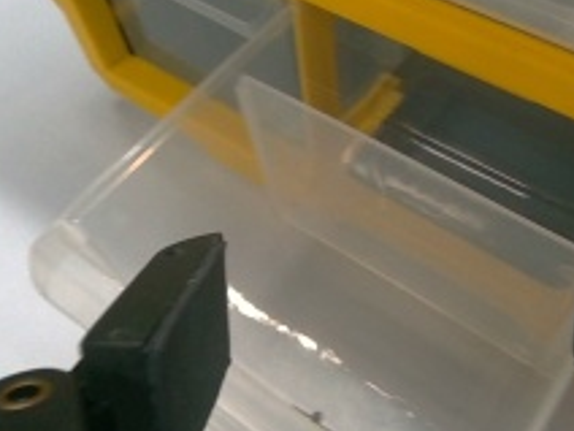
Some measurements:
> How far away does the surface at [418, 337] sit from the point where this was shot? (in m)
0.226 m
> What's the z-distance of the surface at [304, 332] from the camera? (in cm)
23.3 cm
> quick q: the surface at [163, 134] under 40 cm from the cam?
yes
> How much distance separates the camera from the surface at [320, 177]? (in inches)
7.4 in
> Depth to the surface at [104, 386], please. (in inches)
2.8 in
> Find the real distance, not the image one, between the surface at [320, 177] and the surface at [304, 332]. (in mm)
74 mm
